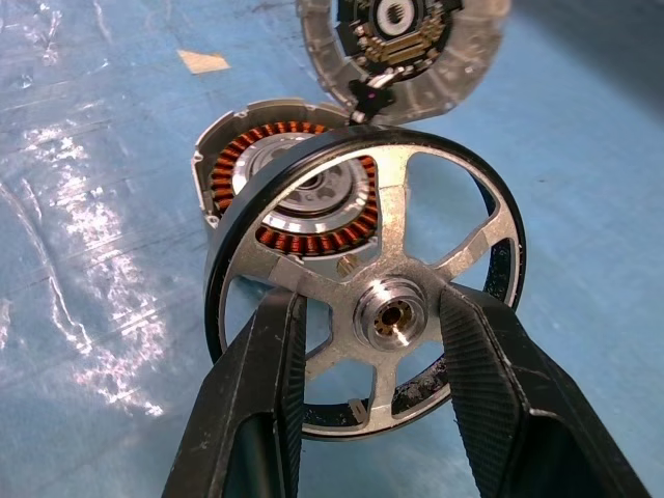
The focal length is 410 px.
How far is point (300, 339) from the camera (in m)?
0.079
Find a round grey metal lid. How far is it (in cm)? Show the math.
Pixel: (443, 42)
Endpoints: (312, 62), (490, 62)
Size in the image = 490 - 312 = 178 px
Actual size ≈ 7.8 cm
Distance from the camera = focal length × actual size / size in the image = 410 × 7.8 / 178 = 18.0 cm
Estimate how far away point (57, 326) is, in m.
0.151
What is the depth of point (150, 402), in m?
0.142
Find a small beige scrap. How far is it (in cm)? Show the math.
Pixel: (199, 62)
Endpoints: (182, 61), (230, 67)
Size in the image = √((230 - 182)² + (67 - 61)²) = 48 px
Actual size ≈ 3.0 cm
Distance from the camera = focal length × actual size / size in the image = 410 × 3.0 / 48 = 25.6 cm
